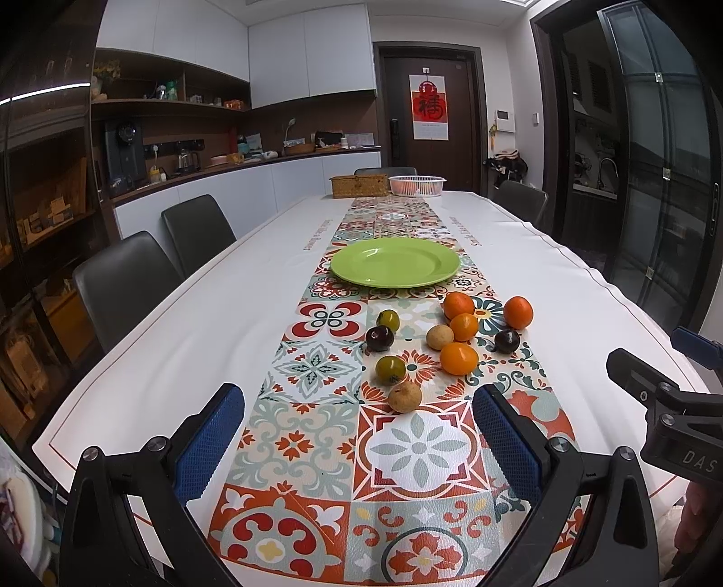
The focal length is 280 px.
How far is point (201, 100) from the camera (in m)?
1.355
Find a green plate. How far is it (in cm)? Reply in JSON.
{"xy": [396, 262], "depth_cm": 48.0}
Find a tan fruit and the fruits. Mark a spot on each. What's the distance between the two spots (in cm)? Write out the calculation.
Tan fruit: pixel (405, 396), depth: about 21.0 cm
Fruits: pixel (448, 339), depth: about 27.4 cm
Difference in the image plane: about 6.7 cm
Depth difference = 27.4 - 21.0 = 6.4 cm
Distance = sqrt(difference in the image plane^2 + depth difference^2) = sqrt(6.7^2 + 6.4^2) = 9.3 cm
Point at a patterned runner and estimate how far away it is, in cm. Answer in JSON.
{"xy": [316, 434], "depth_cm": 20.8}
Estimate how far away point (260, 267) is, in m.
0.532
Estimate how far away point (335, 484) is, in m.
0.169
